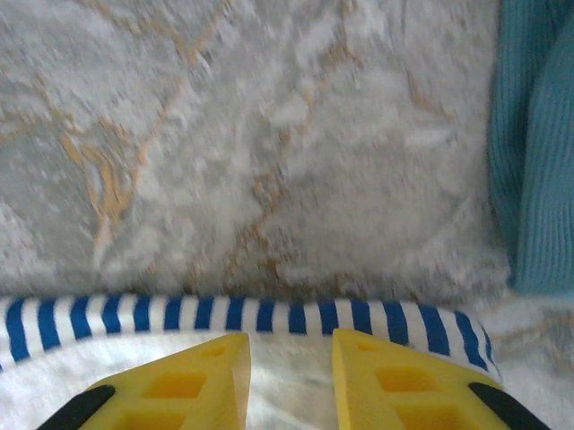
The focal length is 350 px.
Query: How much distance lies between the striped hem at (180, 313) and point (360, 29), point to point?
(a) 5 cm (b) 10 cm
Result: (b)
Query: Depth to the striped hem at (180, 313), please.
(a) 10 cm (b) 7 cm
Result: (a)
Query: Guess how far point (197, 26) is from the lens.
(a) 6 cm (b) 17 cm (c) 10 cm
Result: (c)
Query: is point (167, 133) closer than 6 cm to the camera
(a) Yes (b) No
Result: (b)
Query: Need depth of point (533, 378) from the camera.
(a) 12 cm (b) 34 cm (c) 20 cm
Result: (a)
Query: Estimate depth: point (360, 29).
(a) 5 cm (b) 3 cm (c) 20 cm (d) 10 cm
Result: (d)
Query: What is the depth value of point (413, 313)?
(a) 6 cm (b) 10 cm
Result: (b)
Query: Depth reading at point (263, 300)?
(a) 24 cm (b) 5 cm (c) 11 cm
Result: (c)
